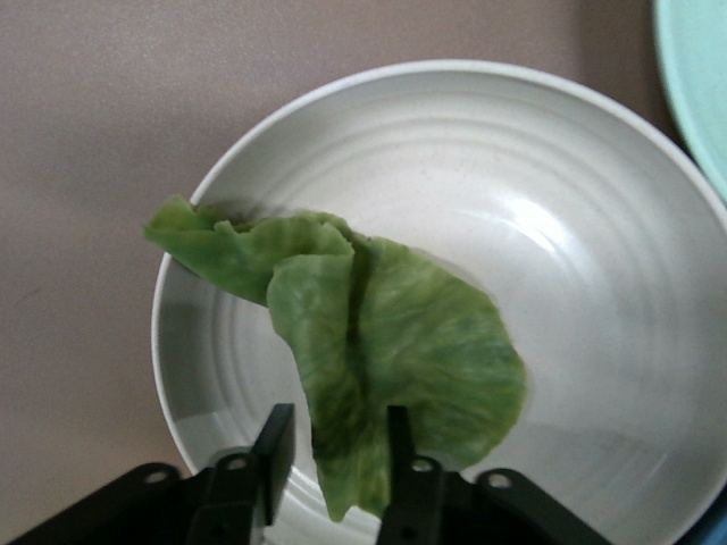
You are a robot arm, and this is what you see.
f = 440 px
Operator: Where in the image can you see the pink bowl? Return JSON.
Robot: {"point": null}
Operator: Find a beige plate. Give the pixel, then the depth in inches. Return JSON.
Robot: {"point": [590, 193], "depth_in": 5.4}
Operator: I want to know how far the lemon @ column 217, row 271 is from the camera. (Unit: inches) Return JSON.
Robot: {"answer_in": null}
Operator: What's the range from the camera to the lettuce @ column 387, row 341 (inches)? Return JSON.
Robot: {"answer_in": 6.0}
